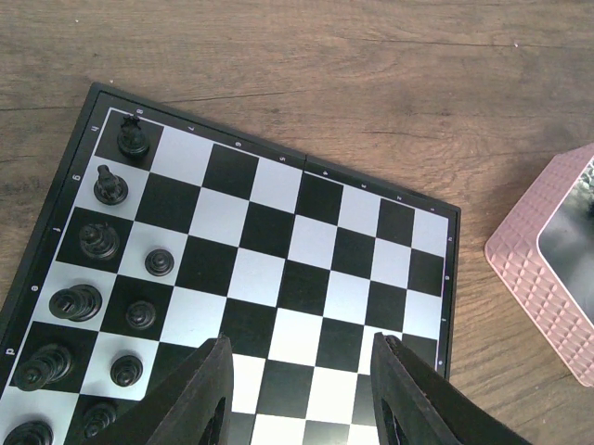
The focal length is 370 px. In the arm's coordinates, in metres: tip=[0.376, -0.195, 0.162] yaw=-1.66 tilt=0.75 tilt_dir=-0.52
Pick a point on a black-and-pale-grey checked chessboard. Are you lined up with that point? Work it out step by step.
Black-and-pale-grey checked chessboard: at (303, 255)
Spot straight below the gripper: (219, 330)
Error right in the picture ≈ 0.052 m
Error up in the picture ≈ 0.049 m
Picture right, in the arm's axes = (cos(yaw), sin(yaw)) = (cos(-1.66), sin(-1.66)) = (-0.089, -0.996)
Picture up, in the arm's axes = (-sin(yaw), cos(yaw)) = (0.996, -0.089)
Move = error right · picture right + error up · picture up = 0.052 · (-0.089, -0.996) + 0.049 · (0.996, -0.089) = (0.044, -0.056) m
Target = tip + move = (0.376, -0.195) + (0.044, -0.056) = (0.420, -0.251) m
Distance to move = √(0.044² + (-0.056)²) = 0.071 m
Lined up (within 0.02 m)? 0.071 ≥ 0.02, so no
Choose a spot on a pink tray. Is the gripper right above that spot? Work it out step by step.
Pink tray: at (512, 250)
Spot straight below the gripper: (219, 330)
Error right in the picture ≈ 0.230 m
Error up in the picture ≈ 0.059 m
Picture right, in the arm's axes = (cos(yaw), sin(yaw)) = (cos(-1.66), sin(-1.66)) = (-0.089, -0.996)
Picture up, in the arm's axes = (-sin(yaw), cos(yaw)) = (0.996, -0.089)
Move = error right · picture right + error up · picture up = 0.230 · (-0.089, -0.996) + 0.059 · (0.996, -0.089) = (0.038, -0.234) m
Target = tip + move = (0.376, -0.195) + (0.038, -0.234) = (0.414, -0.429) m
Distance to move = √(0.038² + (-0.234)²) = 0.237 m
Lined up (within 0.02 m)? 0.237 ≥ 0.02, so no
